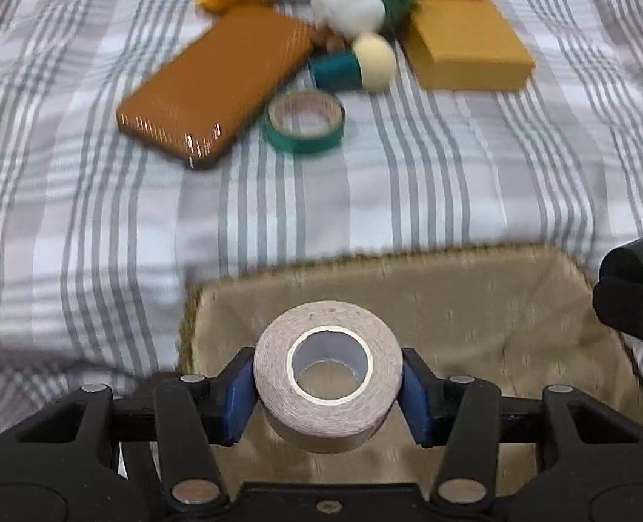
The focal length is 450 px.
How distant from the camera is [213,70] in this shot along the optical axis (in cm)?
26.7

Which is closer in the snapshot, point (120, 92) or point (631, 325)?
point (631, 325)

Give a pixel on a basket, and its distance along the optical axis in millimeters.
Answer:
(479, 283), 257 millimeters

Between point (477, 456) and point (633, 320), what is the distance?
0.09m

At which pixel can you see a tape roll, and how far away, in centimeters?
(327, 373), 14.3 centimeters

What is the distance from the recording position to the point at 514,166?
0.26 m

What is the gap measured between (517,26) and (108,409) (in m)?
0.43

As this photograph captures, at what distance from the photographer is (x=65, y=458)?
0.06 metres

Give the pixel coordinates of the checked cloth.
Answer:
(388, 198)

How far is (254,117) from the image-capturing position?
0.27m

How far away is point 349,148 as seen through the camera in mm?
264

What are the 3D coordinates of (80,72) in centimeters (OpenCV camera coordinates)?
(-18.3, -14.1, 28.5)

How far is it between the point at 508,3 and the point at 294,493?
467 mm

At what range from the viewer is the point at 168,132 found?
0.24 meters

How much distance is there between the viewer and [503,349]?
0.980 feet

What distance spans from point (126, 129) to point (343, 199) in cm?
14.0

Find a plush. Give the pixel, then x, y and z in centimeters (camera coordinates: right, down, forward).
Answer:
[357, 1], at (2.3, -16.8, 25.7)

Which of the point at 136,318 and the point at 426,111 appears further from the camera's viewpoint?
the point at 426,111

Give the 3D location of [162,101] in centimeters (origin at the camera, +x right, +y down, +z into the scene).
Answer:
(-9.8, -9.7, 25.2)

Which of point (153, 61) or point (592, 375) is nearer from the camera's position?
point (592, 375)

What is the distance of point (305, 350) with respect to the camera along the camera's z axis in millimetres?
140
